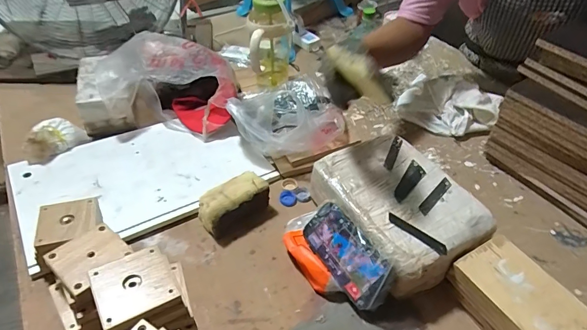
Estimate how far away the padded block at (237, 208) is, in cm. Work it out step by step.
Edges: (202, 225), (265, 180)
Real span across the line of sight ≈ 14.0 cm
Span in the image = sqrt((265 - 202)^2 + (225 - 180)^2) = 77 px
Focal length ≈ 380 px
Distance from the camera = focal length * real span / span in the image = 380 * 14.0 / 77 = 69.1 cm
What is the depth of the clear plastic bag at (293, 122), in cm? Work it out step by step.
Edges: (241, 135), (335, 106)
Real span across the line of sight ≈ 21.7 cm
Span in the image = sqrt((335 - 241)^2 + (135 - 106)^2) = 98 px
Distance from the camera = focal length * real span / span in the image = 380 * 21.7 / 98 = 84.1 cm
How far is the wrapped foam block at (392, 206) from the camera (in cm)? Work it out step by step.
Edges: (331, 153), (439, 283)
Real span across the line of sight ≈ 29.9 cm
Span in the image = sqrt((439 - 331)^2 + (283 - 153)^2) = 169 px
Distance from the camera = focal length * real span / span in the image = 380 * 29.9 / 169 = 67.2 cm
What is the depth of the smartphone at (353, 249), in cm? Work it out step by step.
Edges: (312, 217), (384, 300)
Real span across the line of sight ≈ 17.3 cm
Span in the image = sqrt((384 - 312)^2 + (300 - 217)^2) = 110 px
Distance from the camera = focal length * real span / span in the image = 380 * 17.3 / 110 = 59.8 cm
